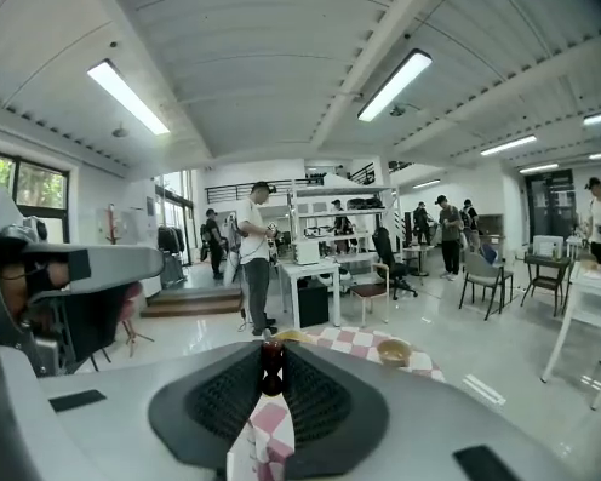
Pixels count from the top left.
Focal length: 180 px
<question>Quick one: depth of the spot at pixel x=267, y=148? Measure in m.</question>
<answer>3.244 m.</answer>
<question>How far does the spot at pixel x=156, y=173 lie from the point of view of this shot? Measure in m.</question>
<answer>2.714 m.</answer>
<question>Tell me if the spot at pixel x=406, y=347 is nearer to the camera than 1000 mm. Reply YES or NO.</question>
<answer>YES.</answer>
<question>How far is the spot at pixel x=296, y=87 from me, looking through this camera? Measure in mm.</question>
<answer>1906 mm.</answer>
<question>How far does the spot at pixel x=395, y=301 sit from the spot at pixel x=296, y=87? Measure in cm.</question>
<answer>321.4 cm.</answer>
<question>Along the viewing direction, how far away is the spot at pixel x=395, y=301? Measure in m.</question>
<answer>2.585 m.</answer>
